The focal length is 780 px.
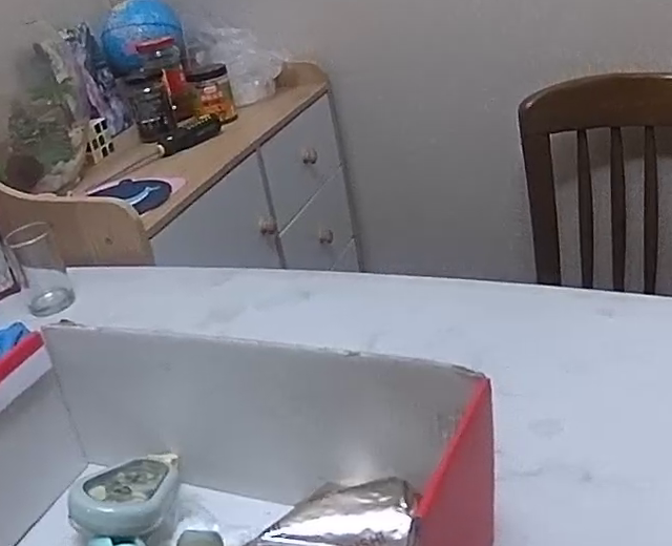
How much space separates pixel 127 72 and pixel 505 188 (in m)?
0.64

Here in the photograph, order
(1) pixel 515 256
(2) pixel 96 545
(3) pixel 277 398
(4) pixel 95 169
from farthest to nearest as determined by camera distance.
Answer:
1. (1) pixel 515 256
2. (4) pixel 95 169
3. (3) pixel 277 398
4. (2) pixel 96 545

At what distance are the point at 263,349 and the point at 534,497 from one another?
0.576ft

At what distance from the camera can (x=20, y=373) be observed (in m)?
0.44

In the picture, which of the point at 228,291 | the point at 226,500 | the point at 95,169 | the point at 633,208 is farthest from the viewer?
the point at 633,208

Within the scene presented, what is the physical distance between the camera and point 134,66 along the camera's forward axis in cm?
120.0

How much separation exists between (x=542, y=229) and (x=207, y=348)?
0.86m

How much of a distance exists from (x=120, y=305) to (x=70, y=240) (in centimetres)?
15.2

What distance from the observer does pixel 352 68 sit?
126.9 centimetres

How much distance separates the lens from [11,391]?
429 millimetres

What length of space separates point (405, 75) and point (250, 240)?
1.388 feet

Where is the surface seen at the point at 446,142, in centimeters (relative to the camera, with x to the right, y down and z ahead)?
(18.6, -21.7, 128.0)

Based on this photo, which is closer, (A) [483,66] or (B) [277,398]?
(B) [277,398]

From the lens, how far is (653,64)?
1.10 meters

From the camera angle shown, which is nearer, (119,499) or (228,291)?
(119,499)

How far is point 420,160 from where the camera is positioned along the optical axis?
1.31 m

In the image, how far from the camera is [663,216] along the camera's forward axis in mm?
1157

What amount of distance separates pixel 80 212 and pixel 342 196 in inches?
24.49

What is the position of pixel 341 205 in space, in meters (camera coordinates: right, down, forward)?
(0.011, -0.116, 1.337)

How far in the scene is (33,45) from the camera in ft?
3.21

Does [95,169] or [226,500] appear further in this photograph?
[95,169]

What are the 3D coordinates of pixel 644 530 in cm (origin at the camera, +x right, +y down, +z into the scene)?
(17.1, 13.1, 38.3)

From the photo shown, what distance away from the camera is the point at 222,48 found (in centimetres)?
120.8
